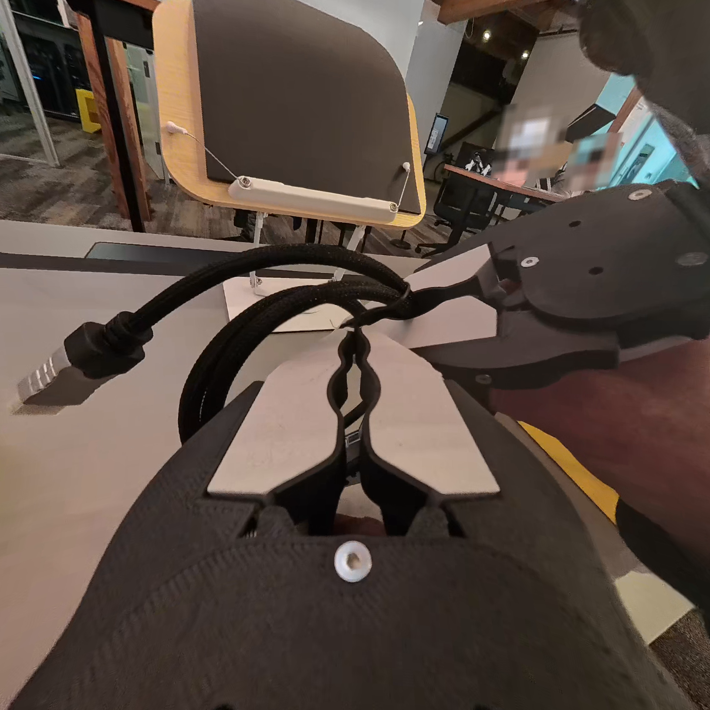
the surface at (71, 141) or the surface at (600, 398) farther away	surface at (71, 141)
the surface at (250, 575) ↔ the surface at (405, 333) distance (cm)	10
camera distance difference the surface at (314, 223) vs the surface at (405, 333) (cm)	194
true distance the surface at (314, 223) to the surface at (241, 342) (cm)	219
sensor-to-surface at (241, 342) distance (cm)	10
